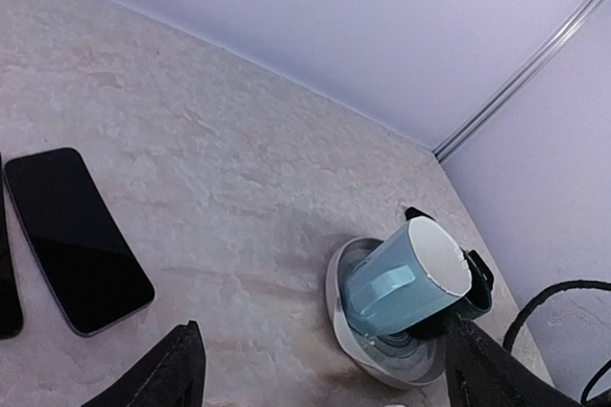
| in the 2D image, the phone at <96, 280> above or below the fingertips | above |
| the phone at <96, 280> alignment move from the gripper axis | 15.2 cm left, 7.8 cm down |
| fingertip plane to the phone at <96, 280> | 9.2 cm |
